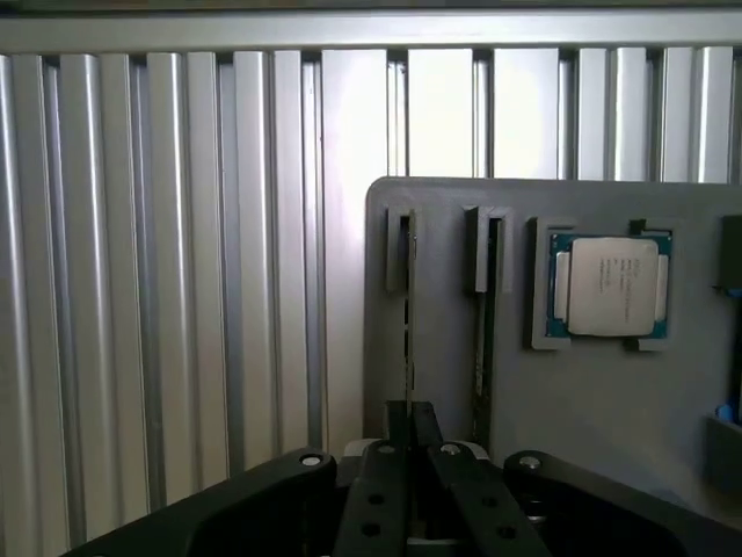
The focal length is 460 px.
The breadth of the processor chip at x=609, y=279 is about 2.0 inches.
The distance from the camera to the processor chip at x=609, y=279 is 7.6 inches.
